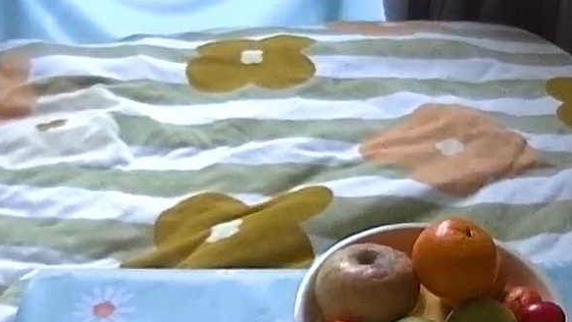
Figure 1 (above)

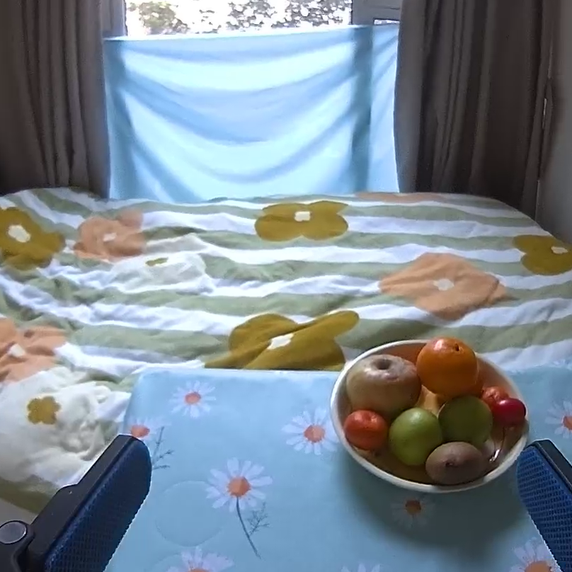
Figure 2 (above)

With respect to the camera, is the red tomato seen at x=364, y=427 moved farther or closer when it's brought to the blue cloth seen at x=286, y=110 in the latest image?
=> farther
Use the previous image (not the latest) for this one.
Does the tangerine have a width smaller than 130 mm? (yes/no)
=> Yes
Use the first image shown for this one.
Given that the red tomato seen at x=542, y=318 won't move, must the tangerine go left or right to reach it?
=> right
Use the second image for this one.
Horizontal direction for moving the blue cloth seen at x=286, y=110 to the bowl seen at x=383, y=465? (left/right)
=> right
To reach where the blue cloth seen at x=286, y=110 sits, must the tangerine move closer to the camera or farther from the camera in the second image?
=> farther
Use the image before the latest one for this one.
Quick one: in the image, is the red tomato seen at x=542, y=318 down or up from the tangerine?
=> down
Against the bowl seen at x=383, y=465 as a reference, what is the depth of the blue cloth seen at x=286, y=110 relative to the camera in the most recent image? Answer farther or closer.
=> farther
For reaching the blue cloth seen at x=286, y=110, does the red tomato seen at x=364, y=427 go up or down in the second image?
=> up
